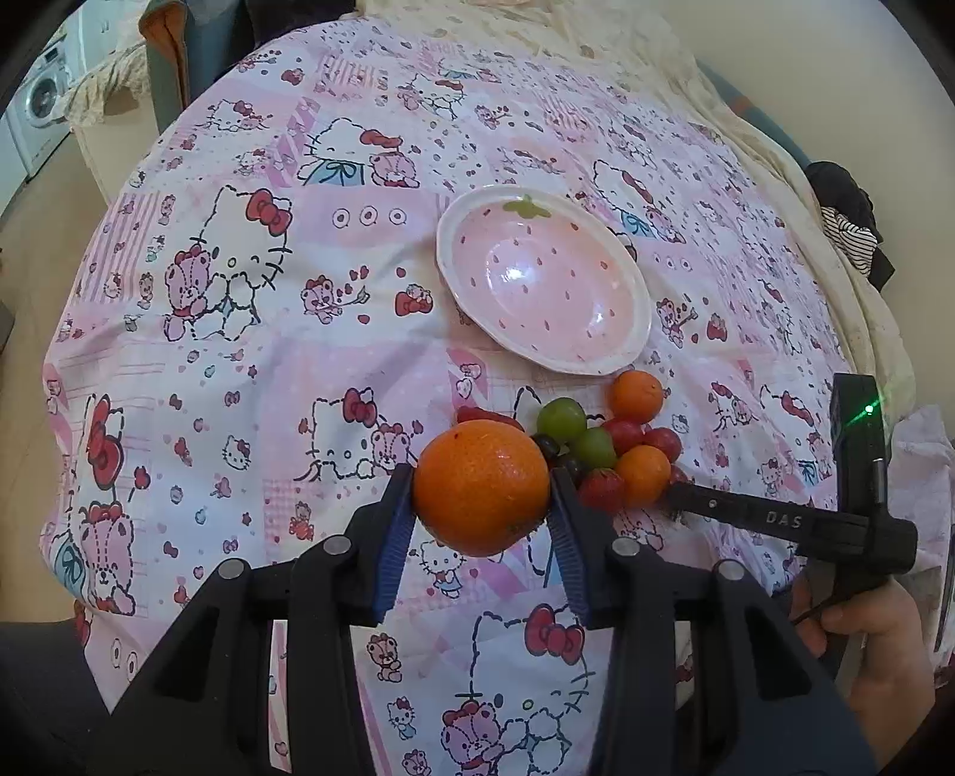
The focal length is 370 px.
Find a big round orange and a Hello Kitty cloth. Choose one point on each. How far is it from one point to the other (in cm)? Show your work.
Big round orange: pixel (482, 480), depth ≈ 9.3 cm
Hello Kitty cloth: pixel (263, 341), depth ≈ 19.4 cm
Gap across the image ≈ 14.1 cm
Depth gap = 19.4 − 9.3 = 10.1 cm
Distance = √(gap across the image² + depth gap²) = √(14.1² + 10.1²) = 17.3 cm
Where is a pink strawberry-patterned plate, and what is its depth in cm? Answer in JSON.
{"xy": [535, 270], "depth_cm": 31.4}
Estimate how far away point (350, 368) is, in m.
0.209
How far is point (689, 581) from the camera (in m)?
0.060
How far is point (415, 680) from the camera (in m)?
0.135
